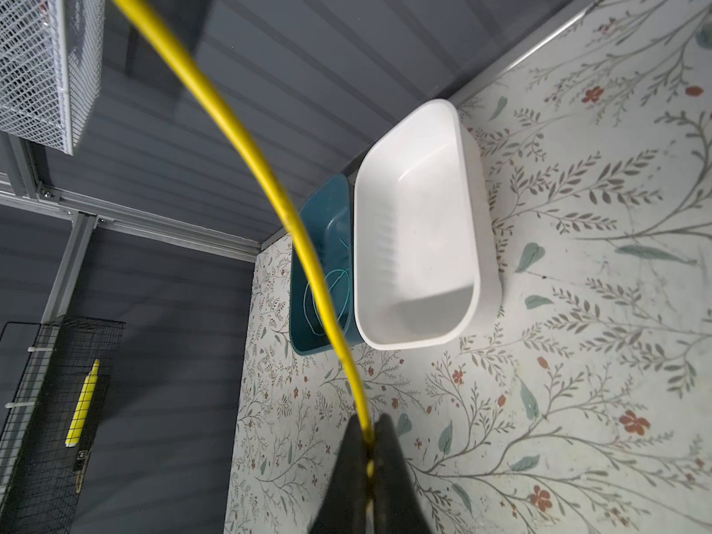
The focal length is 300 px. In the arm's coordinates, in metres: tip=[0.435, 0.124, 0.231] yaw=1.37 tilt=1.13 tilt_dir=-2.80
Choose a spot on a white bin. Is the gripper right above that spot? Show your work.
White bin: pixel (427, 282)
Going straight down, the gripper lands at: (577, 412)
Offset right in the picture ≈ -0.125 m
Offset up in the picture ≈ 0.131 m
Picture right, in the arm's axes = (cos(yaw), sin(yaw)) = (cos(1.37), sin(1.37)) = (0.199, 0.980)
Picture up, in the arm's axes = (-sin(yaw), cos(yaw)) = (-0.980, 0.199)
Move = offset right × picture right + offset up × picture up = -0.125 × (0.199, 0.980) + 0.131 × (-0.980, 0.199) = (-0.153, -0.096) m
Goal = tip + move = (0.435, 0.124) + (-0.153, -0.096) = (0.282, 0.028) m
Length of the move = √((-0.153)² + (-0.096)²) = 0.181 m
Lined up (within 0.02 m)? 0.181 ≥ 0.02, so no
